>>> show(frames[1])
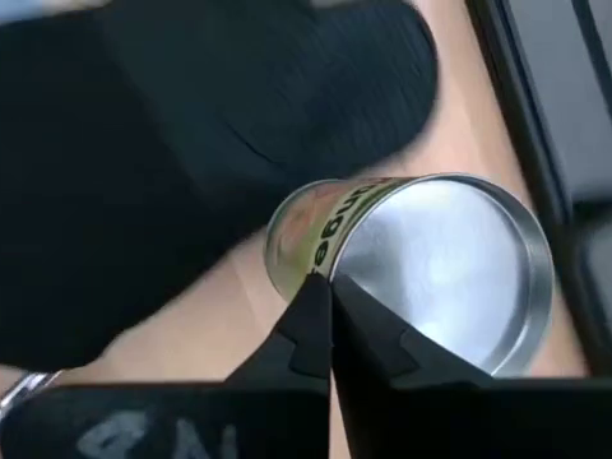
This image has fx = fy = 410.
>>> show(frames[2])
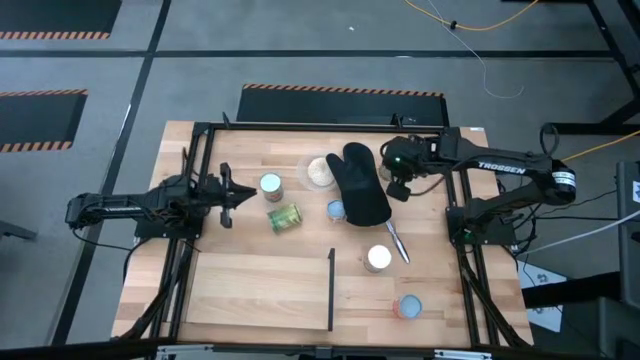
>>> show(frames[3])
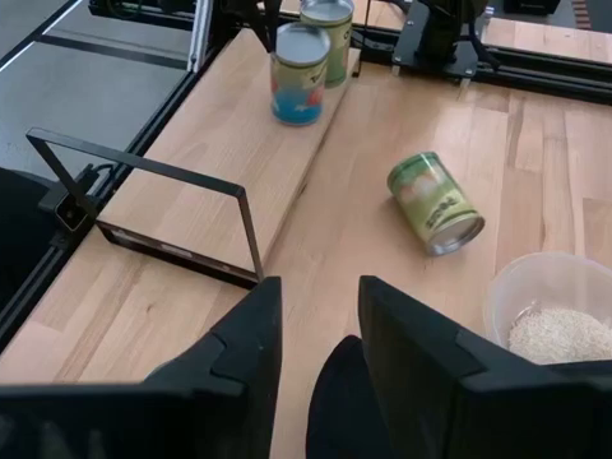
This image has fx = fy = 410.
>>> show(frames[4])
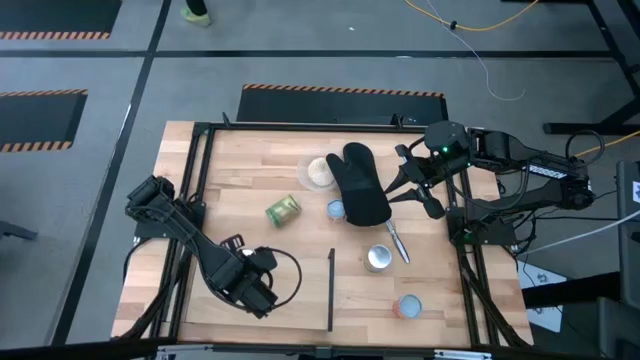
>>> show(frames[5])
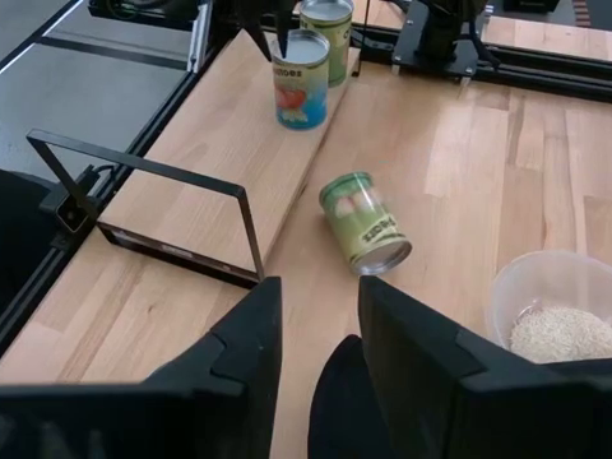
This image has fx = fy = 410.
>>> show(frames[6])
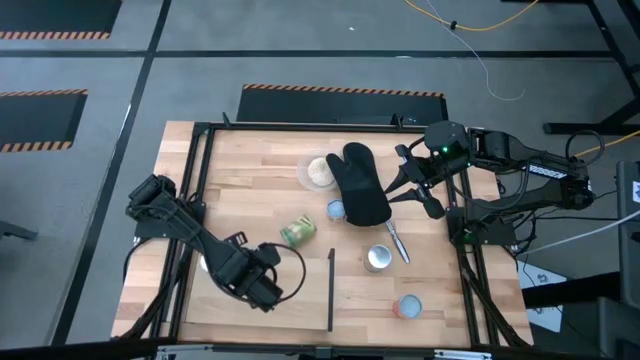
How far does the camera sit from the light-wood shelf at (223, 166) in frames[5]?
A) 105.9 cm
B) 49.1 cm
B)

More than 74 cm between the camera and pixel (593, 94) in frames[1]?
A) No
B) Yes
A)

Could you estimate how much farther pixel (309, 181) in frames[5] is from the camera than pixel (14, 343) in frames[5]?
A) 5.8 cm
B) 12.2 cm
B)

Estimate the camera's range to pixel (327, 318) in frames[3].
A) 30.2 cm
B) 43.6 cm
B)

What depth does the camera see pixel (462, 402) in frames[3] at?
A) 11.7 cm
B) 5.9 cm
B)

